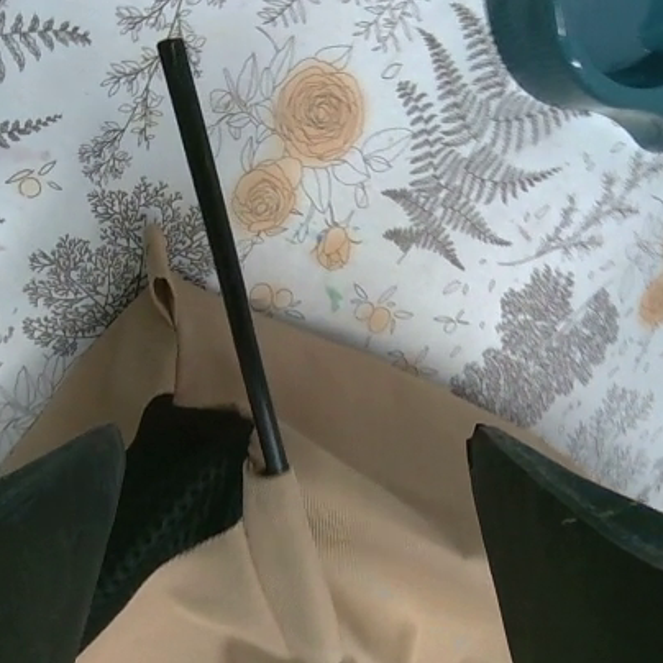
Measured against the claw, the thin black rod at <173, 50> lies left.
The tan fabric at <217, 649> lies roughly 0.123 m from the fingertips.
The approach-axis offset between the TCP and the thin black rod at <173, 50> is 0.047 m.
